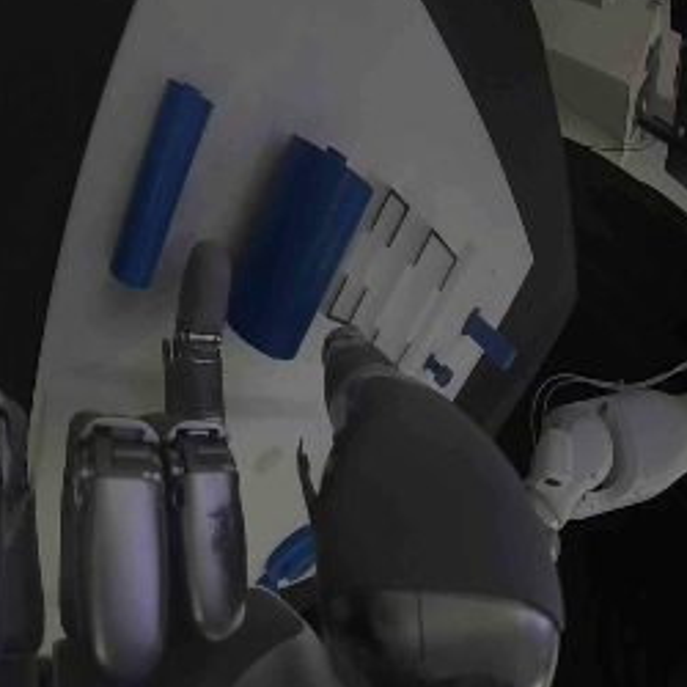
- distance camera point x=201, y=50
Use centimeters. Digits only.
= 9.6
- ok so point x=193, y=152 and point x=210, y=207, which one is further away from the camera in this shot
= point x=210, y=207
- Is distance camera to the thick cylinder at x=295, y=245 smaller than 6 centimetres?
= no
- I want to know how far point x=454, y=248 is from the thick cylinder at x=295, y=245. Use centimeters. Digits only.
= 15.9
- How much distance separates the camera from point x=298, y=17? Use centimeters. Digits only.
= 11.2
- Which one is deeper in the image, point x=454, y=248 or point x=328, y=245?
= point x=454, y=248
- What's the z-distance of point x=397, y=284 from the camera? Use centimeters. Digits only.
= 19.5
- How far apart are point x=328, y=245 and point x=397, y=284 in real space, point to point? Use centimeters. Digits only.
= 7.7
